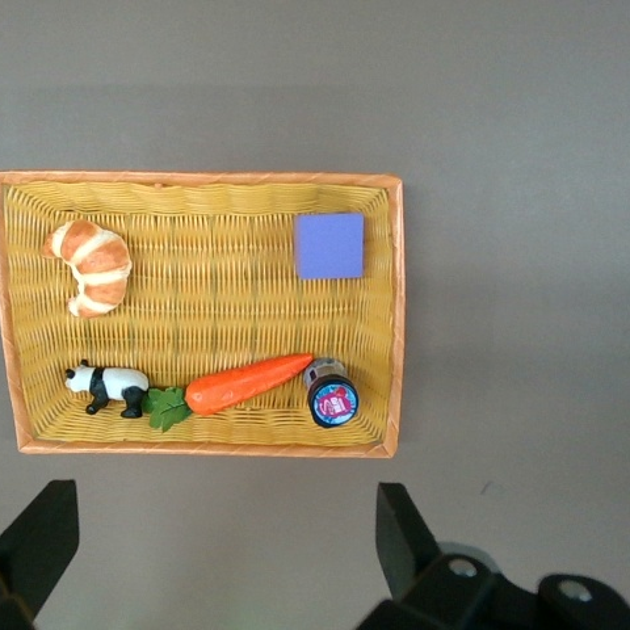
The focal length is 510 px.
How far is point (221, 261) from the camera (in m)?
0.550
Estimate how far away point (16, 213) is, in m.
0.504
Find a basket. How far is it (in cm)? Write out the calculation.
Location: (218, 301)
Edges: (194, 453), (196, 174)
Size in the image = √((196 - 194)² + (453 - 174)²) = 279 px
True size ≈ 27.7 cm
Depth = focal length · true size / size in the image = 510 · 27.7 / 279 = 50.6 cm
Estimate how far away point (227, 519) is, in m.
0.608
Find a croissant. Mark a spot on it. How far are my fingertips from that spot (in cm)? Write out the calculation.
Where the fingertips would meet: at (226, 513), depth ≈ 16.4 cm
Croissant: at (95, 255), depth ≈ 50.1 cm
Ahead = object depth - fingertip depth = 50.1 - 16.4 = 33.7 cm
Right of the fingertips ≈ -15.1 cm
Down from the fingertips ≈ -12.7 cm
Total distance = √(ahead² + right² + down²) = √(33.7² + (-15.1)² + (-12.7)²) = 39.1 cm
